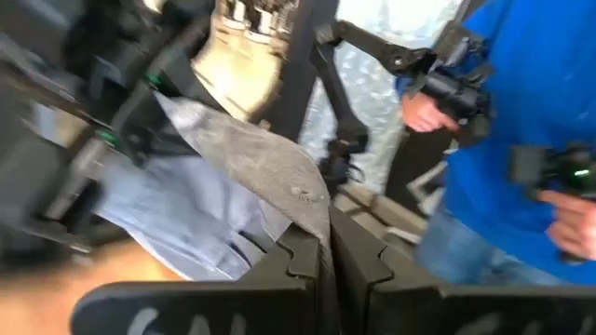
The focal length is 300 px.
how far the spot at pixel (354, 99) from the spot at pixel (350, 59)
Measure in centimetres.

About 31.9 cm.

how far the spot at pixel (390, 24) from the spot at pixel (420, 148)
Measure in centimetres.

About 91.6 cm.

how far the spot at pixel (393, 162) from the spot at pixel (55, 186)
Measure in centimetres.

About 237.4 cm.

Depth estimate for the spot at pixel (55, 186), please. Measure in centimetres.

15.0 cm or so.

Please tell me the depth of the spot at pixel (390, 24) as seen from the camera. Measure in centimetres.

Its depth is about 215.1 cm.

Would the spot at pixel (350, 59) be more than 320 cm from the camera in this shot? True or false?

False

